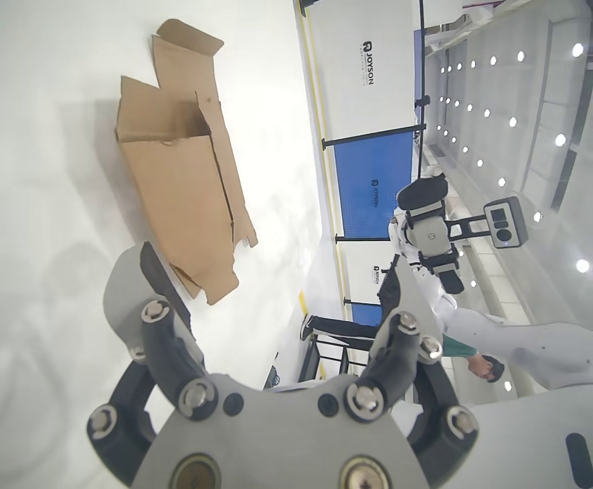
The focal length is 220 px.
[request] What is the distance between pixel 421,144 and pixel 83,117, measured point to point?
a. 179 cm
b. 308 cm
c. 530 cm
[reply] b
[request] pixel 161,76 or pixel 83,117 nearer to camera
a. pixel 83,117
b. pixel 161,76
[reply] a
[request] Find the distance between pixel 330,191 and the camera.
a. 638 cm
b. 1290 cm
c. 316 cm
[reply] c
[request] Checking: how far is pixel 421,144 from my camera right now?
a. 245 cm
b. 157 cm
[reply] a
[request] Camera distance of pixel 297,89?
a. 46 cm
b. 78 cm
c. 132 cm
d. 27 cm
[reply] a
[request] From where the camera stands, is pixel 172,371 or pixel 320,128 closer?
a. pixel 320,128
b. pixel 172,371
[reply] b
[request] How far is pixel 330,191 to pixel 172,371?
a. 576 cm
b. 328 cm
[reply] b
